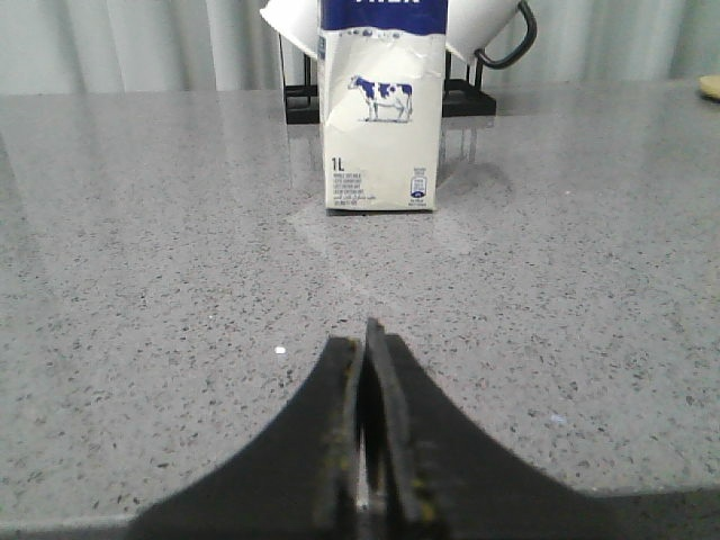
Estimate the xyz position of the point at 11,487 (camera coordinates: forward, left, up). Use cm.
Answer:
(17.6, 11.1, -7.7)

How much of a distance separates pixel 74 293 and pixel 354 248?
0.149 m

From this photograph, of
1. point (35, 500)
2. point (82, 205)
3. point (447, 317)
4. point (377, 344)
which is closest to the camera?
point (377, 344)

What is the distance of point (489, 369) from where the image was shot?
0.224m

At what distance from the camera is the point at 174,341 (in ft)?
0.799

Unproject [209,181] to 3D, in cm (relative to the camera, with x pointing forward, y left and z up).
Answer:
(42.6, 11.6, 4.9)

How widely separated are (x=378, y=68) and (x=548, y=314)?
0.168 m

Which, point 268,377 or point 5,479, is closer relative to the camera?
point 5,479

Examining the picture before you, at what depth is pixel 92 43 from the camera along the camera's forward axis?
2.287 ft

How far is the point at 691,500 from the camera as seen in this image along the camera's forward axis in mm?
173

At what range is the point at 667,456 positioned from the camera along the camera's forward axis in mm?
185

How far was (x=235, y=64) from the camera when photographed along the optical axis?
719 mm

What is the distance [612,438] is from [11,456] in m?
0.205

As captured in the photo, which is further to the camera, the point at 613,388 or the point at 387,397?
the point at 613,388

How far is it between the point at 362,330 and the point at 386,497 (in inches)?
6.67

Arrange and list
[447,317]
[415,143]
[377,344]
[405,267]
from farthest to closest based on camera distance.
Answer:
[415,143] > [405,267] > [447,317] > [377,344]

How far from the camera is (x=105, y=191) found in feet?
1.341

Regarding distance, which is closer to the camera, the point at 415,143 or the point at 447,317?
the point at 447,317

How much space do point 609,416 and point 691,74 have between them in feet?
2.492

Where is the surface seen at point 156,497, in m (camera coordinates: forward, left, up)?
(0.172, 0.063, -0.078)

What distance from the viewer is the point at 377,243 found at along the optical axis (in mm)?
328

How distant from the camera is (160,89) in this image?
72.4 centimetres

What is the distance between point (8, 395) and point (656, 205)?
0.380 metres
